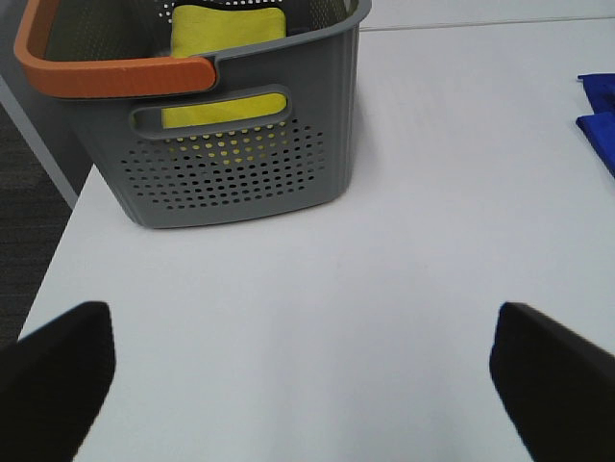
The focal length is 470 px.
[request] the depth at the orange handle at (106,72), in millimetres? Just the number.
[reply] 308
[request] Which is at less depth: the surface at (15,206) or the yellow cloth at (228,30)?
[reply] yellow cloth at (228,30)
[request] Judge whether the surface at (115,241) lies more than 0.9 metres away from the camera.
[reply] no
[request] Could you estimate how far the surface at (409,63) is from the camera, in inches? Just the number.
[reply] 23.2
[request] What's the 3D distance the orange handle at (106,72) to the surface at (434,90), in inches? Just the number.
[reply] 14.6
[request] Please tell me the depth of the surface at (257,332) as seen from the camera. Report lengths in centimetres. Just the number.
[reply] 38.2
